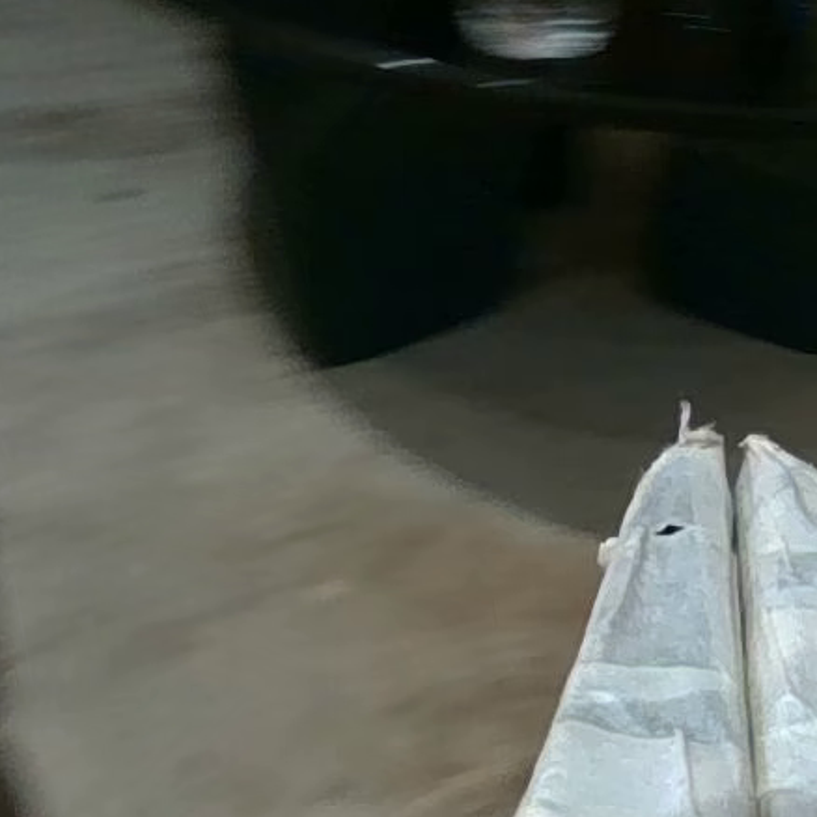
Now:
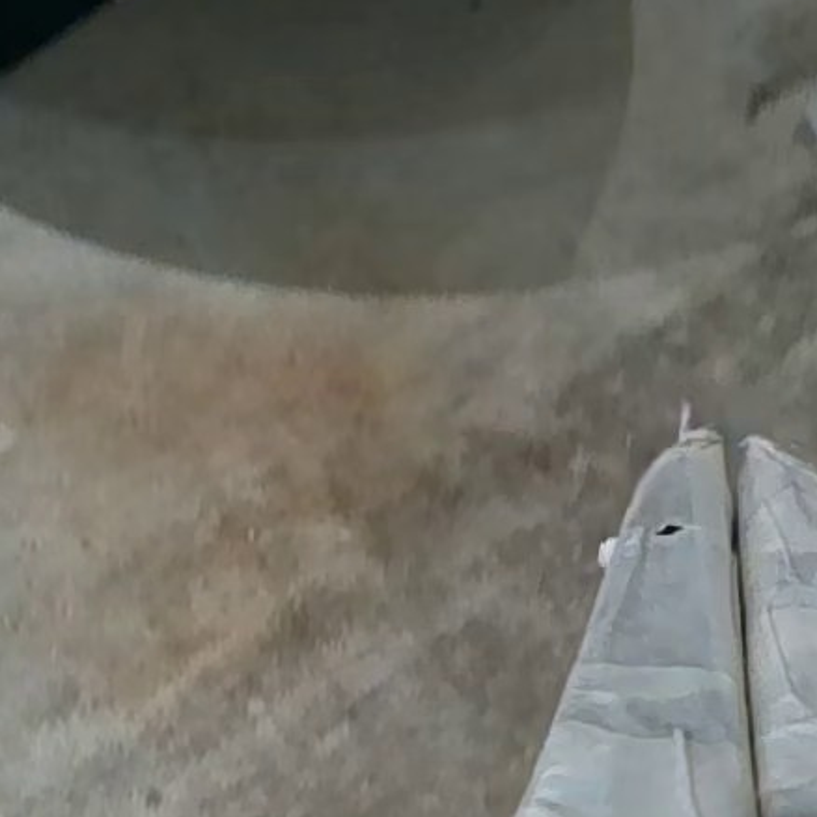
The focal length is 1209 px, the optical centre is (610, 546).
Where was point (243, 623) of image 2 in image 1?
[492, 763]
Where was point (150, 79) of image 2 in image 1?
[497, 374]
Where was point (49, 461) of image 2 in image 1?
[368, 613]
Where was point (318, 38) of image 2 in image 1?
[624, 371]
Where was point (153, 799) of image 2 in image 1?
out of view
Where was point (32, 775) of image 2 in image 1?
out of view
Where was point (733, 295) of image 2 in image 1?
out of view
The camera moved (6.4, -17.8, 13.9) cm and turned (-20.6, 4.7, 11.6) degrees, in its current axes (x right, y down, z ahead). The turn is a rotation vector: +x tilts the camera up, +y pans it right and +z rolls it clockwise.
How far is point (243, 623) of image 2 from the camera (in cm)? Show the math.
Match in image 1: (492, 763)
Lens distortion: small
With the camera's turn undone = (492, 763) rotated by (20.6, -4.7, -11.6) degrees = (393, 356)
Disparity in y = 356 - 623 = -267 px
Pixels from centre = 356 - 546 = -190 px
Depth = (focal length * move down - pixels from centre * move ahead) / disparity = (1209 * (-17.8) - (-190) * 13.9) / (-267) = (-21520.2 - (-2641)) / (-267) = -18879.2 / (-267) = 70.7 cm
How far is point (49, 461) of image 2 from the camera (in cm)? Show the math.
Match in image 1: (368, 613)
Lens distortion: small
With the camera's turn undone = (368, 613) rotated by (20.6, -4.7, -11.6) degrees = (225, 229)
Disparity in y = 229 - 461 = -232 px
Pixels from centre = 229 - 546 = -317 px
Depth = (focal length * move down - pixels from centre * move ahead) / disparity = (1209 * (-17.8) - (-317) * 13.9) / (-232) = (-21520.2 - (-4406.3)) / (-232) = -17113.9 / (-232) = 73.8 cm
